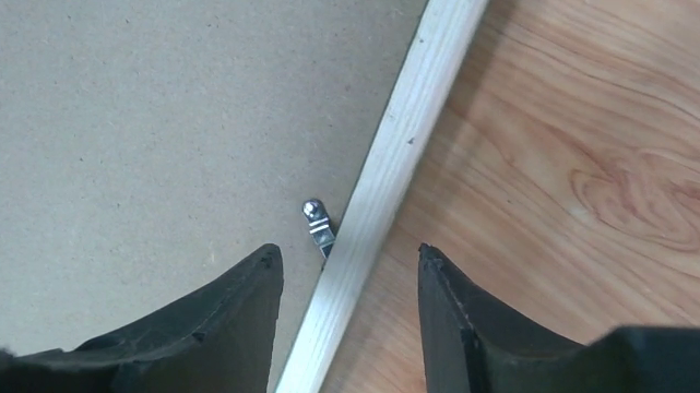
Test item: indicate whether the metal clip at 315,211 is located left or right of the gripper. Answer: Left, no doubt.
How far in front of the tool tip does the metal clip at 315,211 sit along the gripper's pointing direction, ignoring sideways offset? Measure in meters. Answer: 0.02 meters in the pointing direction.
